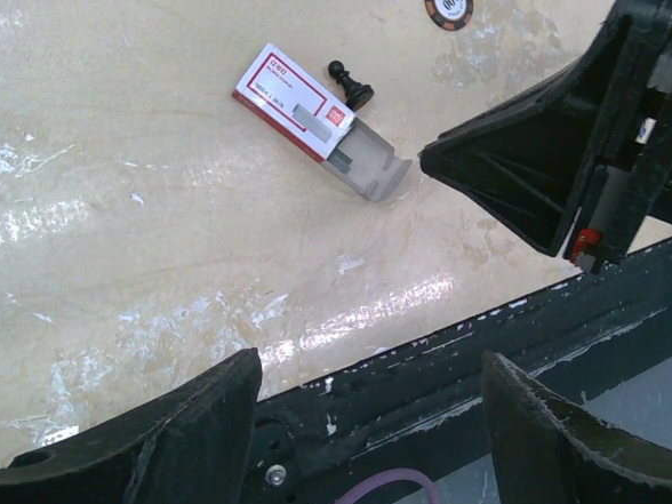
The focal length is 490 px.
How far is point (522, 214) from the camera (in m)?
0.217
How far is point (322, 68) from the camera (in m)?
0.321
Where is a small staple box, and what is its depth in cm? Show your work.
Position in the image: (277, 90)
Edge pixels: (250, 68), (398, 184)
Size in pixels = √((398 − 250)² + (184 − 68)²) = 188 px
True size ≈ 11.8 cm
Depth = focal length × true size / size in pixels = 490 × 11.8 / 188 = 30.8 cm
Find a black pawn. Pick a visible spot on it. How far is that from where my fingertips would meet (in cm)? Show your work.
Where the fingertips would meet: at (370, 359), depth ≈ 14.8 cm
Black pawn: at (358, 90), depth ≈ 31.6 cm
Forward = object depth − fingertip depth = 31.6 − 14.8 = 16.8 cm
Right of the fingertips ≈ -1.7 cm
Down from the fingertips ≈ -14.5 cm
Straight-line distance = √(forward² + right² + down²) = √(16.8² + (-1.7)² + (-14.5)²) = 22.3 cm
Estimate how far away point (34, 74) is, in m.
0.257
